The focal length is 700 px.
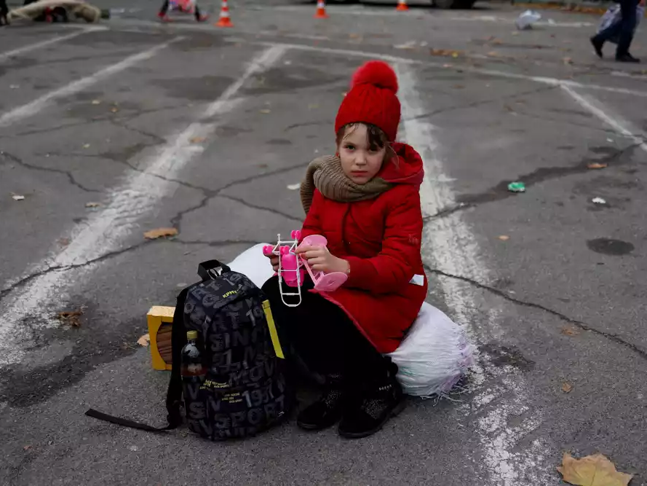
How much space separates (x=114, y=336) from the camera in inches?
132

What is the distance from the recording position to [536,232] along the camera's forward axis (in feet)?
14.9

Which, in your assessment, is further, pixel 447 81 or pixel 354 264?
pixel 447 81

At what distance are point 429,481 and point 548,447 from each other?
1.59 feet

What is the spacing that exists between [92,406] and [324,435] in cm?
95

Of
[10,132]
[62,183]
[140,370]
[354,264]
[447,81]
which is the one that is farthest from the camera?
[447,81]

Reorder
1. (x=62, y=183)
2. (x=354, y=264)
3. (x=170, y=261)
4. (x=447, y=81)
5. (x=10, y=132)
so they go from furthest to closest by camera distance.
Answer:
(x=447, y=81)
(x=10, y=132)
(x=62, y=183)
(x=170, y=261)
(x=354, y=264)

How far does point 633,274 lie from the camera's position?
3919mm

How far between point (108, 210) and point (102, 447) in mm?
2663

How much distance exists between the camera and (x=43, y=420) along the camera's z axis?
2.73 m

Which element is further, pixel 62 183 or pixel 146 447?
pixel 62 183

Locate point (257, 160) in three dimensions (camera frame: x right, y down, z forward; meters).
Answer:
(-0.57, -0.71, 6.07)

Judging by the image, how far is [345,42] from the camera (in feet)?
41.8

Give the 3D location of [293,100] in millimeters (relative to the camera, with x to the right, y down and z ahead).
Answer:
(-351, -1682, 8234)

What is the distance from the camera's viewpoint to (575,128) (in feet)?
22.7

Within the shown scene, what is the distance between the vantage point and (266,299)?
2613 millimetres

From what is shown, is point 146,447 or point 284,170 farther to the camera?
point 284,170

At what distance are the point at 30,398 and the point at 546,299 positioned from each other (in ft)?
8.28

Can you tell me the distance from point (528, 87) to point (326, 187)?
22.5ft

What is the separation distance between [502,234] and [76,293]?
8.57ft

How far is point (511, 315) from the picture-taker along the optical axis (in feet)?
11.5

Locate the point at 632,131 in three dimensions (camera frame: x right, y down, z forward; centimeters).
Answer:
(303, -109, 679)

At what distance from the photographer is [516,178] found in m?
5.56
